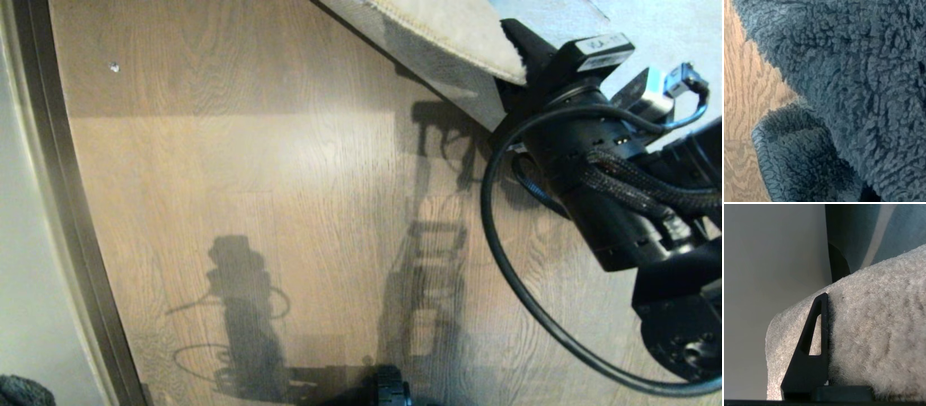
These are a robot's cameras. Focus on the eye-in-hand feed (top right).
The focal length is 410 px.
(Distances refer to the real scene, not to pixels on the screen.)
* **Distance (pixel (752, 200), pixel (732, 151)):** 3.0in
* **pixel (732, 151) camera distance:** 21.5in
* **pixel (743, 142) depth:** 21.2in
